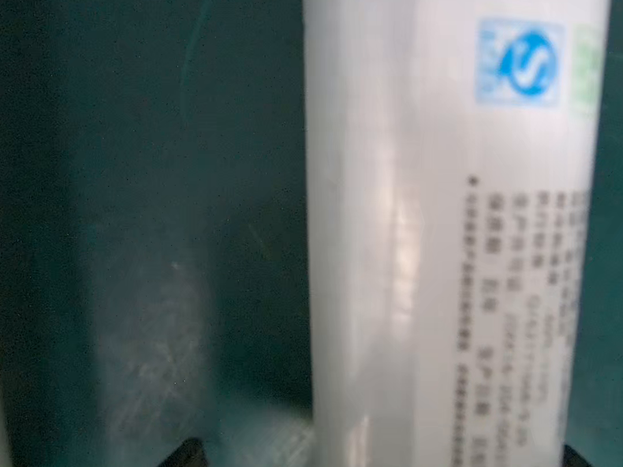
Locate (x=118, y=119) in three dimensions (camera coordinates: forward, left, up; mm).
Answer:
(95, 41, 23)

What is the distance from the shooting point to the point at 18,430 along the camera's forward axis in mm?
108

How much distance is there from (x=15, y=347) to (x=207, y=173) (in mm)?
60

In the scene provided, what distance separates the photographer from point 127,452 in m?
0.11

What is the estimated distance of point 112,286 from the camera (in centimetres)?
10.1

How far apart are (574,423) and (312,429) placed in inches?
2.96

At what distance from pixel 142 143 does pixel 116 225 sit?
19 millimetres

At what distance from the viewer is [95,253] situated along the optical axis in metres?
0.10

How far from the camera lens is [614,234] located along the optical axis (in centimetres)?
9.0

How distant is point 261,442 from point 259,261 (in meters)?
0.05

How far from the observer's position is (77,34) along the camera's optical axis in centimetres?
9.3

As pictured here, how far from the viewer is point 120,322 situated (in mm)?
102

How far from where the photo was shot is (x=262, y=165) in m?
0.09

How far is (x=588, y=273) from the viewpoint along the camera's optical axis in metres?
0.09

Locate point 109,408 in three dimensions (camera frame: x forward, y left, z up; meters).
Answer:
(0.106, 0.049, -0.041)

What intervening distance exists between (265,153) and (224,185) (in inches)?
0.46

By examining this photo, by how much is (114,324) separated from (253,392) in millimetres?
37

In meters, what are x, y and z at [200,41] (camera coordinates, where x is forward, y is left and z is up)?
(0.091, 0.023, 0.039)
